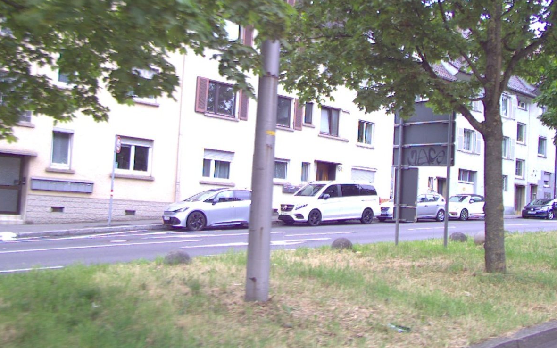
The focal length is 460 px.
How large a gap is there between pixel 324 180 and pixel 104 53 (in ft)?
54.9

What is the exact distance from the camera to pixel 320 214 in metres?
20.0

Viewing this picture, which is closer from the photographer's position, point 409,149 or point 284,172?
point 409,149

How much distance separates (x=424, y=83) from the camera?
7.24 meters

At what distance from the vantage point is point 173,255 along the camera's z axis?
7.74 meters

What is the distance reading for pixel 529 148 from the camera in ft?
128

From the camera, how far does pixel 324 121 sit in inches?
979

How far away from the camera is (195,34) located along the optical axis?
2.73 metres

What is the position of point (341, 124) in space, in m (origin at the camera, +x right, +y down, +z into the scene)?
(3.42, -2.58, 25.45)

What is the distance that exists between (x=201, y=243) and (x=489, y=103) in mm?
7252

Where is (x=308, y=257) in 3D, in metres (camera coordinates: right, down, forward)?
(0.54, 1.46, 8.42)

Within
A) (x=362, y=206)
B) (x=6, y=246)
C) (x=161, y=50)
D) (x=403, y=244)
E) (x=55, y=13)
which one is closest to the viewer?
(x=55, y=13)

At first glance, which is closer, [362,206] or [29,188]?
[29,188]

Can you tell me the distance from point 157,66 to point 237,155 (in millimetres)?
17790

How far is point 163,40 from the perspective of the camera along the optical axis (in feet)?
9.57

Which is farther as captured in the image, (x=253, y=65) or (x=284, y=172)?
(x=284, y=172)

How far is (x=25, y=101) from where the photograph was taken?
591 centimetres

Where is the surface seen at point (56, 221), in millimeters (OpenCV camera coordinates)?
(-7930, 1643, 16317)

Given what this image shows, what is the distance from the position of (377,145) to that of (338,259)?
2093 cm

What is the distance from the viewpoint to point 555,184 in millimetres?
40715

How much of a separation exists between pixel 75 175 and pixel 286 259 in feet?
40.4

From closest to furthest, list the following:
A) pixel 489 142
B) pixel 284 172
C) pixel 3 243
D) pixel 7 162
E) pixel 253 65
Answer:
1. pixel 253 65
2. pixel 489 142
3. pixel 3 243
4. pixel 7 162
5. pixel 284 172

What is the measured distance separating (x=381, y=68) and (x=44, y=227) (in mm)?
12367
